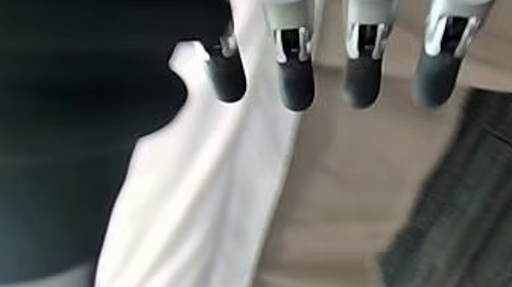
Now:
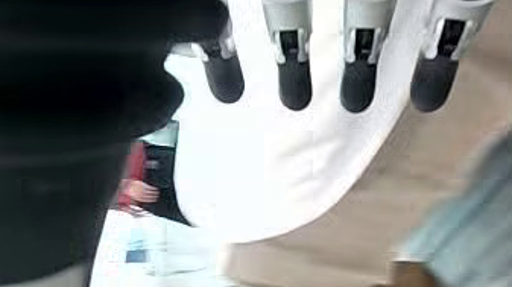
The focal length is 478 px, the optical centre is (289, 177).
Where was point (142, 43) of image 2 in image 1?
on the gripper
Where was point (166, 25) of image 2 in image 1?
on the gripper
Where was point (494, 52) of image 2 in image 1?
[309, 260]
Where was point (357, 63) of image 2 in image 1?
on the gripper
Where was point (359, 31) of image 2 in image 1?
on the gripper
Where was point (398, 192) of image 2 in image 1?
out of view
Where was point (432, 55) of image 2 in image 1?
on the gripper
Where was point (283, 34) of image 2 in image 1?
on the gripper
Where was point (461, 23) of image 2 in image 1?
on the gripper
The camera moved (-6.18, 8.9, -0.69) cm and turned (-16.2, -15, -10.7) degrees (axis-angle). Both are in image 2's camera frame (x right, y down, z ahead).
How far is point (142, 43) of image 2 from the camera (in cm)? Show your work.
Same point in image 1: it moves with the camera, so can't triangulate
Depth by eye ≈ 6.2 cm
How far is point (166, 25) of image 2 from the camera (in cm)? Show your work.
Same point in image 1: it moves with the camera, so can't triangulate
Depth by eye ≈ 6.3 cm
